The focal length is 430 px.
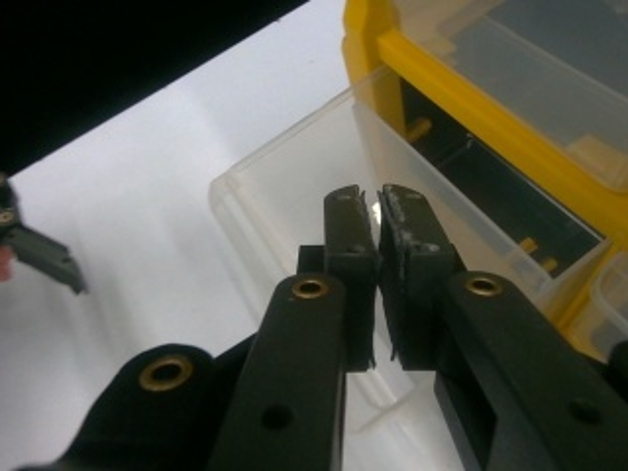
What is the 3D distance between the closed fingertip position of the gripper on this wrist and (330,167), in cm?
10.4

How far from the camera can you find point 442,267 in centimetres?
8.2

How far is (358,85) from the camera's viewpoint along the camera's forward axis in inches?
7.36

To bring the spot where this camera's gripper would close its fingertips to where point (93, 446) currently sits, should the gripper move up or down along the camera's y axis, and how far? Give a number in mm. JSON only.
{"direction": "down", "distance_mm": 16}

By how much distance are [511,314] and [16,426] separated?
1.028ft

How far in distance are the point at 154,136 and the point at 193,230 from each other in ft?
0.37

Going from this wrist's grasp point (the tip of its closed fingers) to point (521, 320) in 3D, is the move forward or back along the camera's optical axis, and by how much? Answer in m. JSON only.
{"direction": "back", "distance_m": 0.046}

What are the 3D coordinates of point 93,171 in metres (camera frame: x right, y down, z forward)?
(-0.184, -0.053, 0.367)

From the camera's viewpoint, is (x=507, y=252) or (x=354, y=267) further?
(x=507, y=252)

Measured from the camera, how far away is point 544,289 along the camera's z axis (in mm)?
128

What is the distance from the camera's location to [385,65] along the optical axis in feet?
0.60

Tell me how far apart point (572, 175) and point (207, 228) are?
0.24 m

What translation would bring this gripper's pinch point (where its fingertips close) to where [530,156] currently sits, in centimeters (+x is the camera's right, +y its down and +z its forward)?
(5.2, -3.4, 1.8)

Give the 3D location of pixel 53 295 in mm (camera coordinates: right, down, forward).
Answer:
(-185, 43, 314)

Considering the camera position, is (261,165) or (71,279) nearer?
(261,165)

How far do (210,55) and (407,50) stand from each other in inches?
12.93

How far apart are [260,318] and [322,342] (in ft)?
0.67

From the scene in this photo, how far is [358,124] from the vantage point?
0.20 metres

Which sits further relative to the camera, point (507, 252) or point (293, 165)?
point (293, 165)

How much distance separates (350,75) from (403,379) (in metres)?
0.16

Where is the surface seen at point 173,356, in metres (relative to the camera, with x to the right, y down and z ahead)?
(-0.021, 0.018, 0.065)

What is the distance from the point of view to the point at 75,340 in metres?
0.29

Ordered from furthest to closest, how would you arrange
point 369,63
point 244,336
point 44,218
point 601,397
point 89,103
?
point 89,103 → point 44,218 → point 244,336 → point 369,63 → point 601,397

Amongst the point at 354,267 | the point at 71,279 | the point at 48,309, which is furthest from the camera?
the point at 48,309

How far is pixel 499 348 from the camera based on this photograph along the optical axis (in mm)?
60

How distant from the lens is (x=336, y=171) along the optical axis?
0.21 metres

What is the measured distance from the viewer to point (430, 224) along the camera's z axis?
0.300 ft
